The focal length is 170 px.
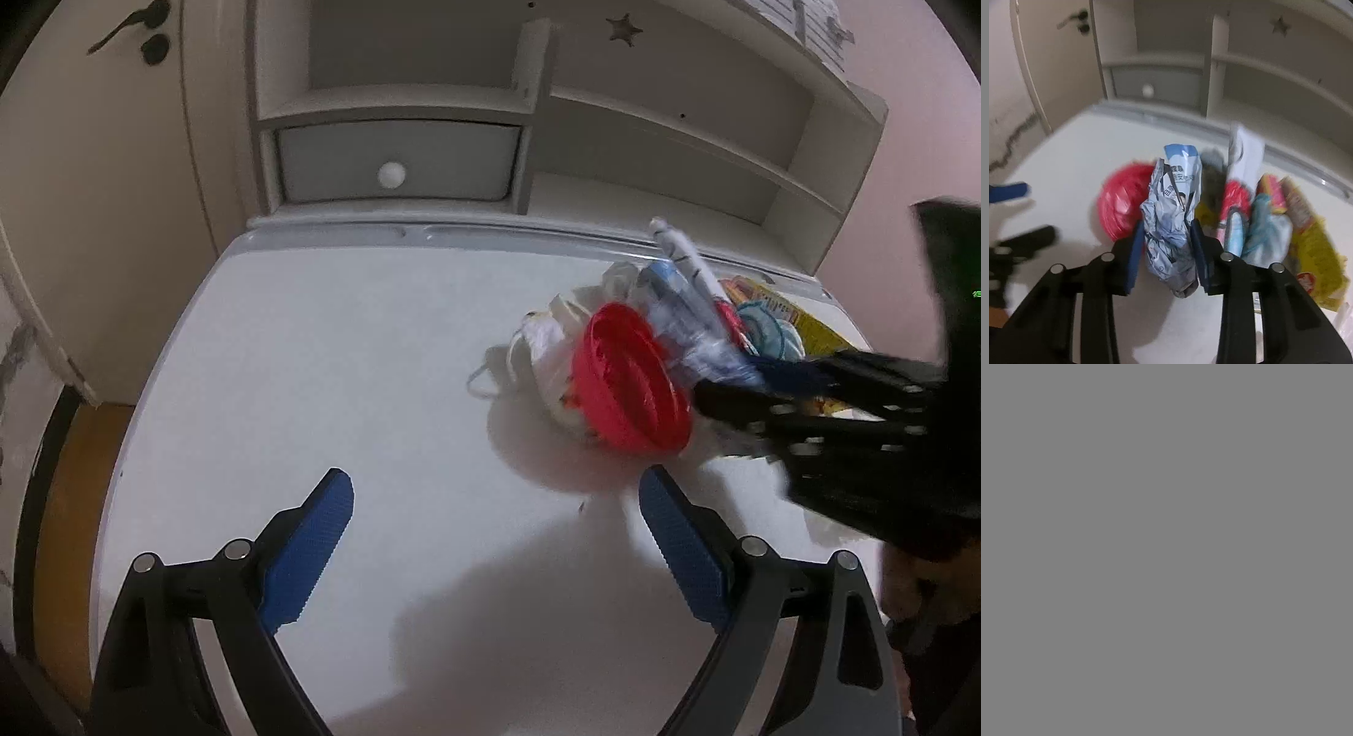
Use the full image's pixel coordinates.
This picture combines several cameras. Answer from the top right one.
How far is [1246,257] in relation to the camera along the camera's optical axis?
105 mm

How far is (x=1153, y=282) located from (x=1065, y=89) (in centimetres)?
109.1

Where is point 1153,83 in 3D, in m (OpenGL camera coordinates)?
(-0.035, 0.205, -0.314)

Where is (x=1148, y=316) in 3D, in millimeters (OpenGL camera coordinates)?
(-19, -119, -117)

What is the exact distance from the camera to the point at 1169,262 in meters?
0.104

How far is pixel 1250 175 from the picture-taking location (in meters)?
0.146

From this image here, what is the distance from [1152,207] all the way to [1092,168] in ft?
0.503

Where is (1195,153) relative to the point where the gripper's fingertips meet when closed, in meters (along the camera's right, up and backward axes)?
(0.023, 0.063, -0.020)

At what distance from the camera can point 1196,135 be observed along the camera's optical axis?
0.275 m

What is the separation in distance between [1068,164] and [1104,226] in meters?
0.157

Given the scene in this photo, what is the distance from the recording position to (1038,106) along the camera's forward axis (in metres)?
0.926

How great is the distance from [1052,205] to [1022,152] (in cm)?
141.7

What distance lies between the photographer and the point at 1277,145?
258 millimetres

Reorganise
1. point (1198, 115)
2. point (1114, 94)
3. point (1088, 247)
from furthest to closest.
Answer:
point (1114, 94) > point (1198, 115) > point (1088, 247)

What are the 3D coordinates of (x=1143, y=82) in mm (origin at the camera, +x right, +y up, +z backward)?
(-57, 214, -320)

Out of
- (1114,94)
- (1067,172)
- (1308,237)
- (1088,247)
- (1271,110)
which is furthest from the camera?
(1114,94)

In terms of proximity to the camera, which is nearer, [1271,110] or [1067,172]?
[1067,172]

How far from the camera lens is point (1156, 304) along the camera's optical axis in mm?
125

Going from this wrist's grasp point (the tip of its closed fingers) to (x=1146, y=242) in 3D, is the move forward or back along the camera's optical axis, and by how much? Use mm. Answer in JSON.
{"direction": "back", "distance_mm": 19}

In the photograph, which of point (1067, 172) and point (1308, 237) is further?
point (1067, 172)

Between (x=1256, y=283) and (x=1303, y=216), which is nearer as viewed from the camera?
(x=1256, y=283)

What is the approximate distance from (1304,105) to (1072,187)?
0.497 meters

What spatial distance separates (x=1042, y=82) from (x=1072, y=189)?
3.664 ft

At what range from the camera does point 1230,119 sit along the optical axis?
1.008 ft

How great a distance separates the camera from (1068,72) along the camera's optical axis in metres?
0.700

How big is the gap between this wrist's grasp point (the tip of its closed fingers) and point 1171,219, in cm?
2.0

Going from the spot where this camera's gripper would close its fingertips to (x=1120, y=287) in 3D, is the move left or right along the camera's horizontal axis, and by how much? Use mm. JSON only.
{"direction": "left", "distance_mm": 19}
